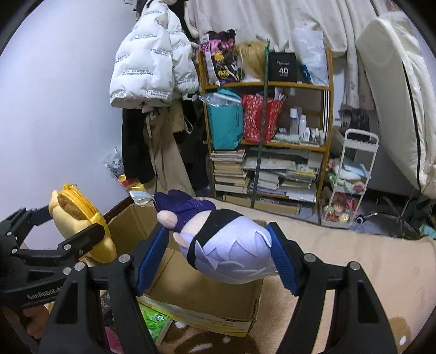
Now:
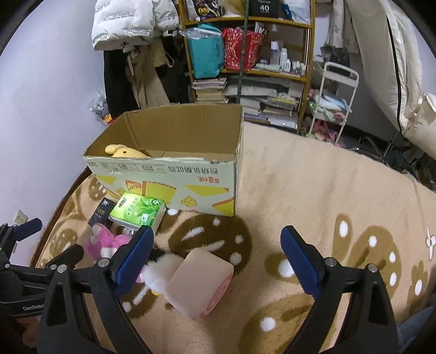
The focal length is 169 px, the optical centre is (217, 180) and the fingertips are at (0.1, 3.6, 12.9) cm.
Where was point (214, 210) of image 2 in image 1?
[225, 333]
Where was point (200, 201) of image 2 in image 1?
[211, 328]
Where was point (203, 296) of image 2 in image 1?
out of view
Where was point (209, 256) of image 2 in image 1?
out of view
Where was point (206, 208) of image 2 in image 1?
[217, 331]
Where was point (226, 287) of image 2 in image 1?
out of view
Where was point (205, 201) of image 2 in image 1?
[217, 329]
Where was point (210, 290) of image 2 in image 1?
out of view
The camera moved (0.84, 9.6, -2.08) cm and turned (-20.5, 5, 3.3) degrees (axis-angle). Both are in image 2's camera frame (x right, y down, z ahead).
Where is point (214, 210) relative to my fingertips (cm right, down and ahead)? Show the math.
In image 1: (225, 333)
Lens distortion: too large to triangulate
Depth: about 24.4 cm
Right of the camera = (x - centre x) * depth / focal length = (214 - 217) * 24.4 / 169 = -0.4 cm
Down from the camera = (y - centre y) * depth / focal length = (210 - 180) * 24.4 / 169 = 4.3 cm
From the fingertips = (right, down, depth) - fingertips = (-0.4, 4.3, 24.4) - (0.1, 3.6, 12.9) = (-0.5, 0.7, 11.5) cm
Between the fingers? no
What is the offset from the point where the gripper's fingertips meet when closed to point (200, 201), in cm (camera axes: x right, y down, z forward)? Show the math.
In image 1: (211, 328)
Lens distortion: too large to triangulate
Depth: about 23.0 cm
Right of the camera = (x - centre x) * depth / focal length = (200 - 217) * 23.0 / 169 = -2.3 cm
Down from the camera = (y - centre y) * depth / focal length = (201 - 180) * 23.0 / 169 = 2.9 cm
From the fingertips = (right, down, depth) - fingertips = (-2.3, 2.9, 23.0) - (0.1, 3.6, 12.9) = (-2.4, -0.7, 10.1) cm
Between the fingers? no
